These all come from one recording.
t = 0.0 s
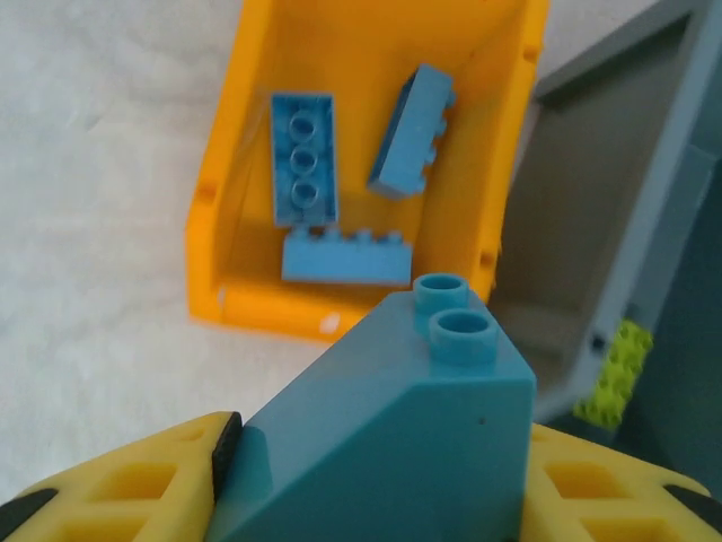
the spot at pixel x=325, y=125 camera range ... 8.6 inches
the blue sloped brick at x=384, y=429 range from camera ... 2.4 inches
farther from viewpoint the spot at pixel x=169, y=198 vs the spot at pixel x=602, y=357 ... the spot at pixel x=169, y=198
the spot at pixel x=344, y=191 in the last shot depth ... 9.6 inches
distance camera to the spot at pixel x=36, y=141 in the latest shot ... 8.5 inches
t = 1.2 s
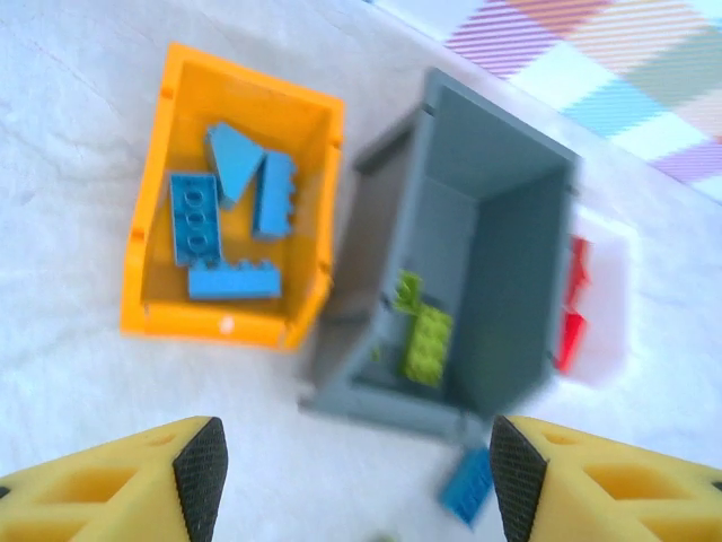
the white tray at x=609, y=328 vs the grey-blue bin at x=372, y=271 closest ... the grey-blue bin
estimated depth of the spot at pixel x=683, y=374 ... 22.6 inches
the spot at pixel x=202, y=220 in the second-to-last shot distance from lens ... 6.3 inches
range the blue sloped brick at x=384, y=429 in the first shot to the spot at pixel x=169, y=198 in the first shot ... 8.0 inches
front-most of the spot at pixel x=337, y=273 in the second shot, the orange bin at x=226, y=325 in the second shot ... the orange bin at x=226, y=325 in the second shot
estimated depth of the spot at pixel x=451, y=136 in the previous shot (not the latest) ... 9.0 inches
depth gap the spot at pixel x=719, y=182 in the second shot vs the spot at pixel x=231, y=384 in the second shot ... 11.4 inches
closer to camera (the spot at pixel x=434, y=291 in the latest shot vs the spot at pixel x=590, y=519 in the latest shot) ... the spot at pixel x=590, y=519 in the latest shot
